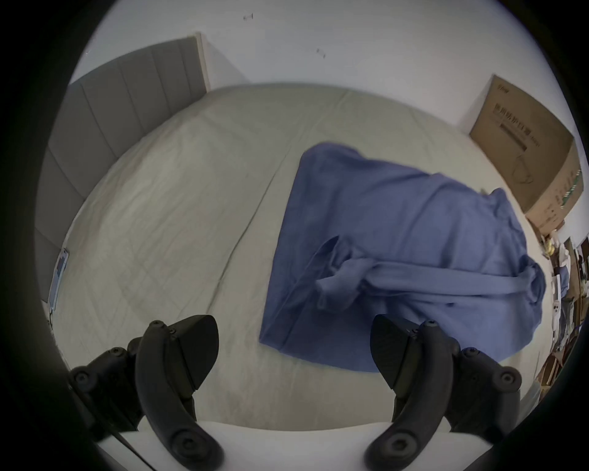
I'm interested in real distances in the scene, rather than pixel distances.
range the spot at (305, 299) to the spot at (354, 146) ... 28 centimetres
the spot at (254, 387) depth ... 11 centimetres
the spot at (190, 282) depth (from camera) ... 16 centimetres
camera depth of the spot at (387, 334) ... 8 centimetres
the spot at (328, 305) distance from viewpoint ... 13 centimetres
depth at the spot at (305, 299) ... 15 centimetres
